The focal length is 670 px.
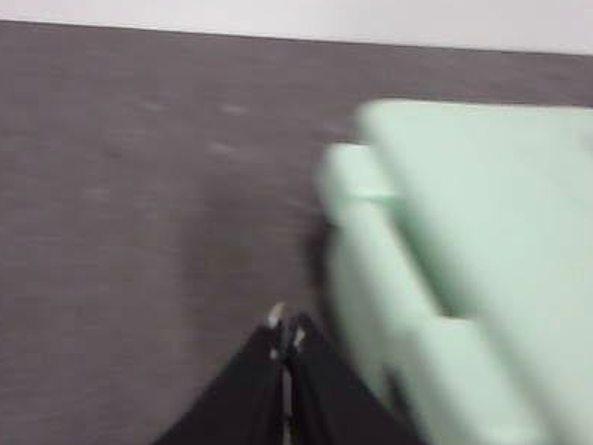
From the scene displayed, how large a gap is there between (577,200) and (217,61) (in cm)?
41.5

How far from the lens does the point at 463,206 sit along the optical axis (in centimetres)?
27.0

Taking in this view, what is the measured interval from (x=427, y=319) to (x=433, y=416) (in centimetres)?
3.3

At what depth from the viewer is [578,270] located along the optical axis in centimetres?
24.1

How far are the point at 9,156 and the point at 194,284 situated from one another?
0.565 ft

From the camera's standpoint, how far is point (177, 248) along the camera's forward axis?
0.37m

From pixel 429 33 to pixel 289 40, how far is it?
0.16 metres

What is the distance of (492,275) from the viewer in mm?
234

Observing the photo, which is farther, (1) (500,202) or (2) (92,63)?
(2) (92,63)

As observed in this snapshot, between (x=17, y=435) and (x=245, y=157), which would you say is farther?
(x=245, y=157)

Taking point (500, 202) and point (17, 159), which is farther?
point (17, 159)

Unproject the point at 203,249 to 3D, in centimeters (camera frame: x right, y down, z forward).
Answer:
(-5.1, 1.5, 36.9)

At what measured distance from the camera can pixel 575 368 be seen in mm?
199

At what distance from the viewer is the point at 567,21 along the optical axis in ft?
2.51

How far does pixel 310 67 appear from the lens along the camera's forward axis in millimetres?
637

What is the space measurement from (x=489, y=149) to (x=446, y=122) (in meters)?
0.03

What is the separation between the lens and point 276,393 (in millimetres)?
102

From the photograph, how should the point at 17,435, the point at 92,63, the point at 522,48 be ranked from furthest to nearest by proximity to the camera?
the point at 522,48 → the point at 92,63 → the point at 17,435

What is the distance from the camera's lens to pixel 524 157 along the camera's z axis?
12.43 inches

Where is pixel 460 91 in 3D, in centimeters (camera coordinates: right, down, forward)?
(15.4, -12.4, 63.0)

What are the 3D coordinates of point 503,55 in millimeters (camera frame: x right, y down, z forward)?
(230, -186, 743)

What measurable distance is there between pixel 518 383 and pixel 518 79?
1.772ft

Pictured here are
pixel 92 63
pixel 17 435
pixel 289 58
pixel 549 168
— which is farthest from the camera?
pixel 289 58
